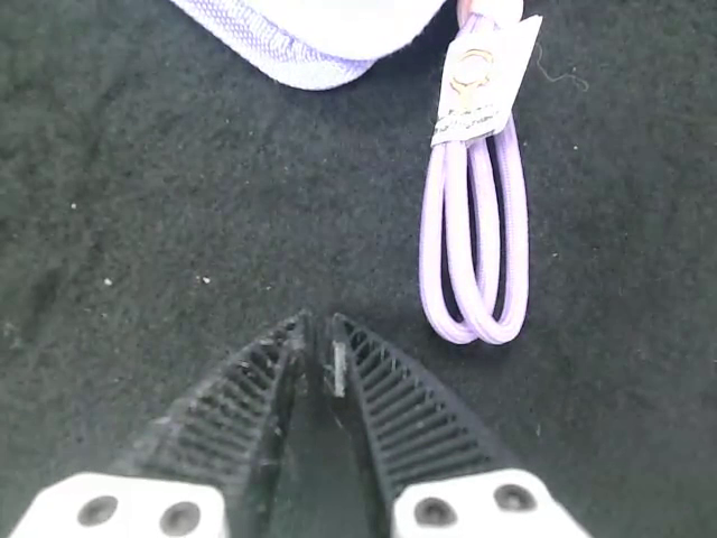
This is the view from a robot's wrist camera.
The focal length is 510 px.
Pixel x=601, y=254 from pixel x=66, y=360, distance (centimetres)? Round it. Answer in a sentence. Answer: I get 16 cm.
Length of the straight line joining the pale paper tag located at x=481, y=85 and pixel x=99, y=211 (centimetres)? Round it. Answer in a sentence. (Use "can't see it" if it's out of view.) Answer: That's roughly 11 cm.
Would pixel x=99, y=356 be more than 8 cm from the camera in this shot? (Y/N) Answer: Y
